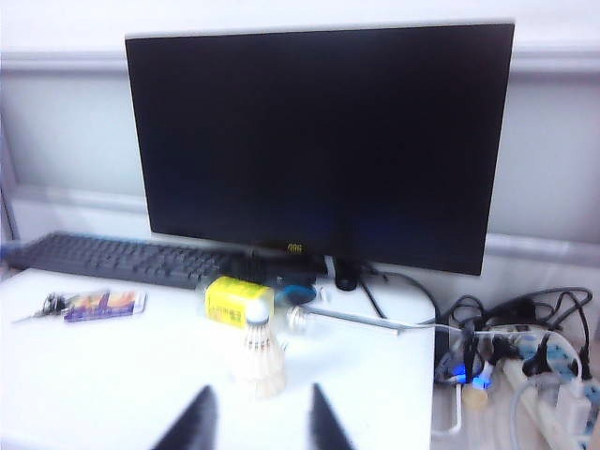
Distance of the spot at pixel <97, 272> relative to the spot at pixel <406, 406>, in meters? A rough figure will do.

0.57 meters

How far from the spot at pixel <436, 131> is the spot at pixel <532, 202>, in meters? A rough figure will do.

0.23 meters

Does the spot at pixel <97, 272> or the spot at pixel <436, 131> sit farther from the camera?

The spot at pixel <97, 272>

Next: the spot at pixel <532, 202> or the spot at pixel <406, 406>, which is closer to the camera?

The spot at pixel <406, 406>

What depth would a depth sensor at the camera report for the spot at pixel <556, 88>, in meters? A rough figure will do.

0.60 meters

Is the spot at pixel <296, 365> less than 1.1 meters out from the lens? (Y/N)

Y

